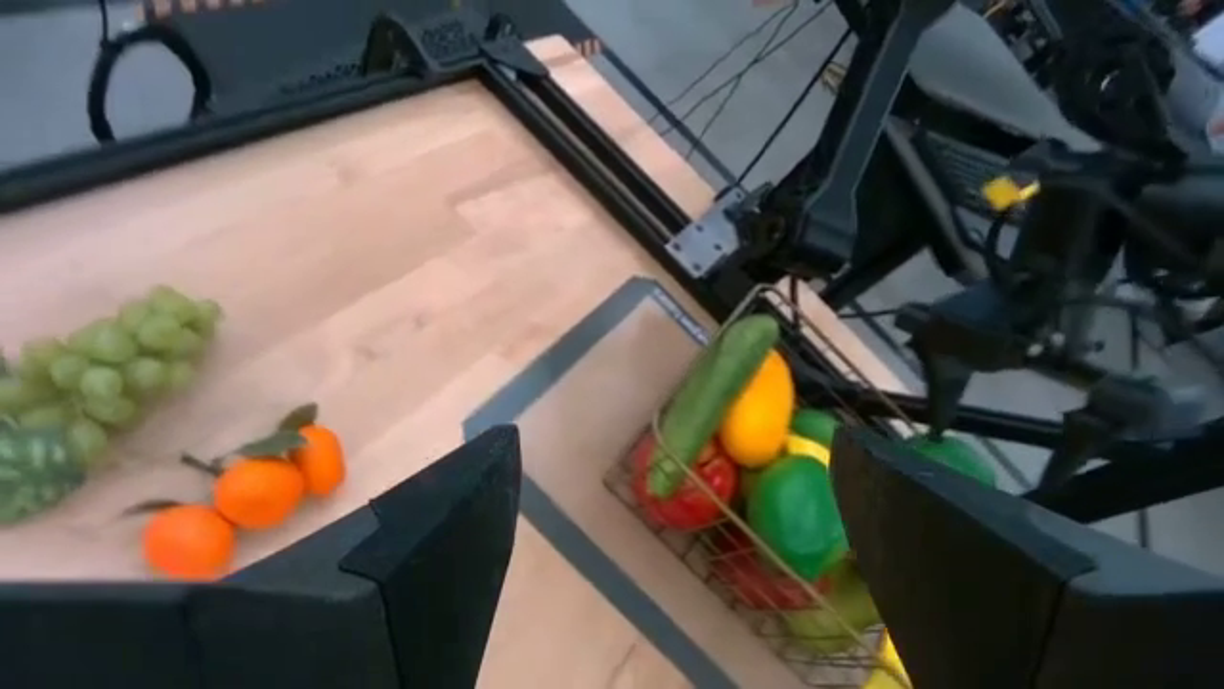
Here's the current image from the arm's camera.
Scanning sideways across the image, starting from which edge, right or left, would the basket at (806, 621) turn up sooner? right
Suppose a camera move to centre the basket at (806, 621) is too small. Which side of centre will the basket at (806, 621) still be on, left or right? right
